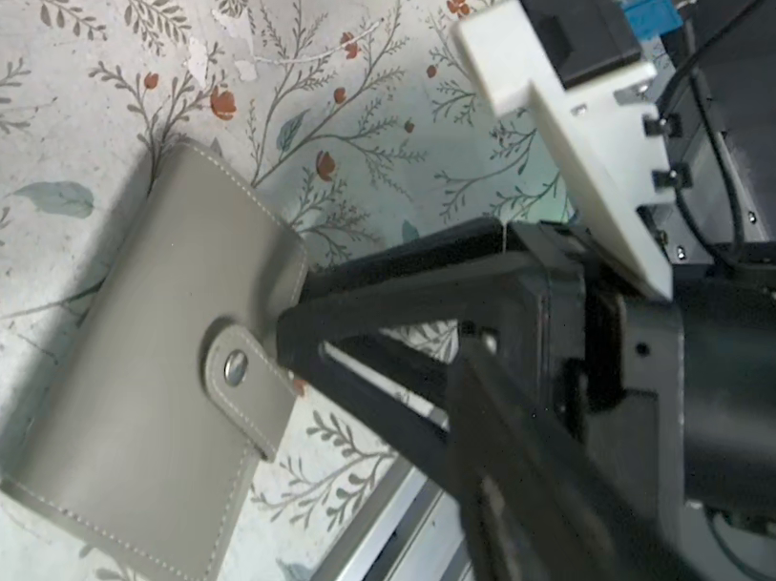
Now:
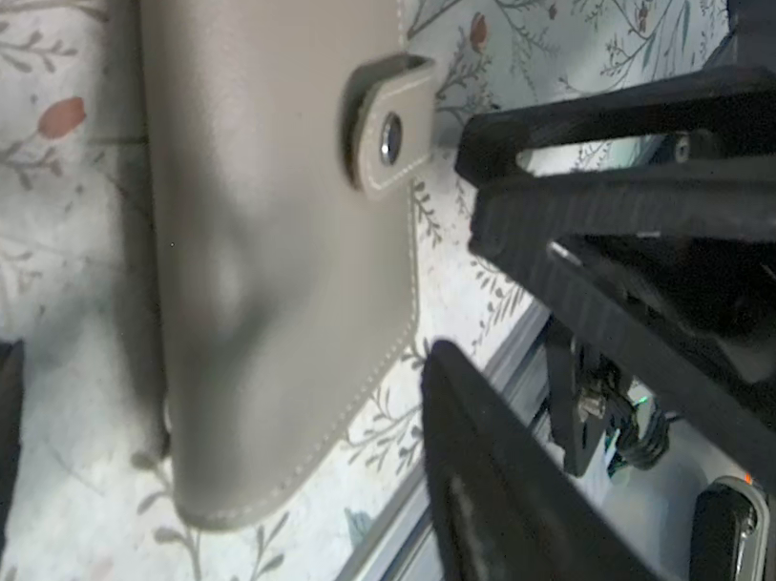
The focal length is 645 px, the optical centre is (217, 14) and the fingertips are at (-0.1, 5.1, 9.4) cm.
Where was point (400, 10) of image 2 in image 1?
[239, 178]
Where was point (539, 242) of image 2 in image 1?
[316, 347]
